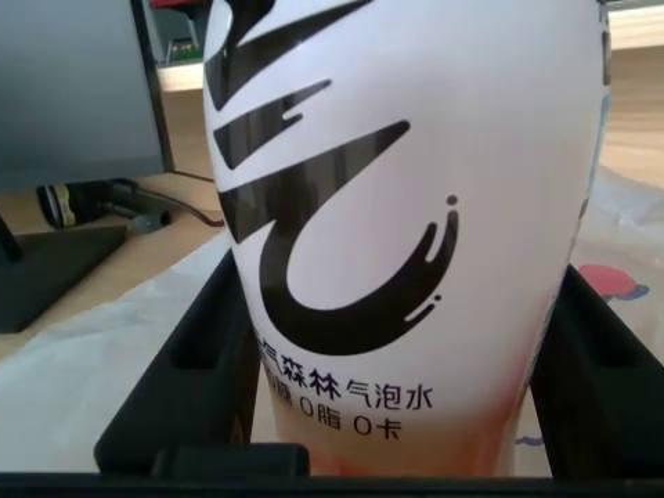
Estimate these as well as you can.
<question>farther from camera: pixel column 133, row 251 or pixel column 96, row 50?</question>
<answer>pixel column 133, row 251</answer>
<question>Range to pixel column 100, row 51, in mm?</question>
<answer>about 376 millimetres</answer>
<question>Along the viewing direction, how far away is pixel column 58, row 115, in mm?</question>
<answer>about 404 millimetres</answer>
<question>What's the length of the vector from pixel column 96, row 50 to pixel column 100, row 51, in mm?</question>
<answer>about 4 millimetres</answer>
